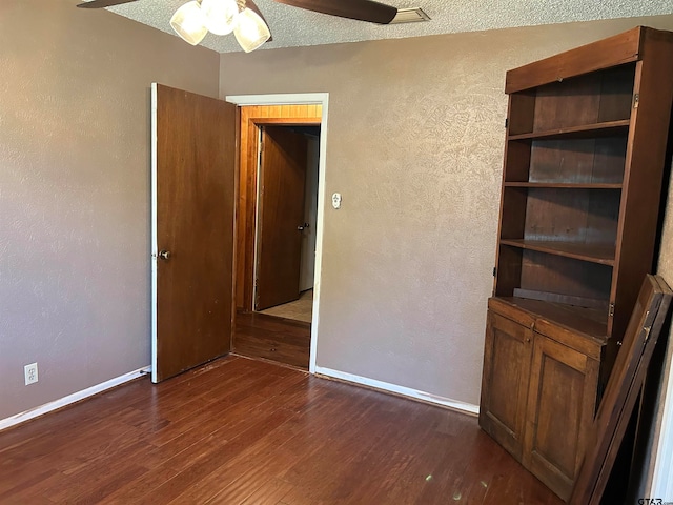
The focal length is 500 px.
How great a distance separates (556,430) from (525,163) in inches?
56.3

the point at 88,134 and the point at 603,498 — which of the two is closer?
the point at 603,498

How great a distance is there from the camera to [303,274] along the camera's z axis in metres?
6.53

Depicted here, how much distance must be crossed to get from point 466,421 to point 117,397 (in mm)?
2221

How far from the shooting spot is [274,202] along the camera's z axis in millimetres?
5609

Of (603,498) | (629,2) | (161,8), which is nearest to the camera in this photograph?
(603,498)

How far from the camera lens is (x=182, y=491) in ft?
7.45

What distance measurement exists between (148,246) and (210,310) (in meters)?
0.71

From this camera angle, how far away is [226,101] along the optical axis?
3.80 m

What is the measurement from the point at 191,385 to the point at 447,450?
5.78 feet

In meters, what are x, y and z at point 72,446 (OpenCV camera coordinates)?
(-1.38, 1.01, 2.61)

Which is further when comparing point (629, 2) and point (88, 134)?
point (88, 134)

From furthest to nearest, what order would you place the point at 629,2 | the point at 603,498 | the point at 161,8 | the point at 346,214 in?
the point at 346,214 → the point at 161,8 → the point at 629,2 → the point at 603,498

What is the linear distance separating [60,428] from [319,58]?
2.82 metres

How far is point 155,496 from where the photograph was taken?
2232 mm

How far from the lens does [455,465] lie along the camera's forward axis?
2.59 m

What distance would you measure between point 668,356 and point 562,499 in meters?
1.01

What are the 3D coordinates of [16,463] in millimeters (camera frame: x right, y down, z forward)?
(-1553, 1022, 2424)

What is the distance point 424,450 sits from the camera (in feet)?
8.97

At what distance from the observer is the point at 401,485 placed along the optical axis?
7.88ft

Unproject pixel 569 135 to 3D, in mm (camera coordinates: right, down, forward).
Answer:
(1176, -592, 2523)

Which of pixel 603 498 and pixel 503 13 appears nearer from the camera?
pixel 603 498

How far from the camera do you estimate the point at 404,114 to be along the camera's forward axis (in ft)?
10.6
